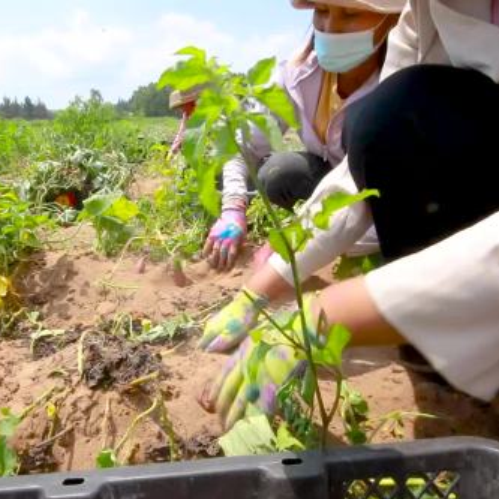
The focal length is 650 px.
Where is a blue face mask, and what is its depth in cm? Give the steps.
Location: (343, 48)
Edges: (315, 53), (379, 44)
Size in pixels = √((379 - 315)² + (53 - 44)²) = 65 px
True size ≈ 13.2 cm
Distance from the camera = focal length · true size / size in pixels = 650 · 13.2 / 65 = 132.0 cm
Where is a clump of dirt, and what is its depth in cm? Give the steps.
Location: (117, 361)
Edges: (83, 355), (161, 369)
Size in pixels = √((161 - 83)² + (369 - 355)²) = 79 px
True size ≈ 12.1 cm
Distance from the camera = focal length · true size / size in pixels = 650 · 12.1 / 79 = 99.6 cm
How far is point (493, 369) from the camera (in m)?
0.690
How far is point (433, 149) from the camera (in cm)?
92.0
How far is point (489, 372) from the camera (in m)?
0.691
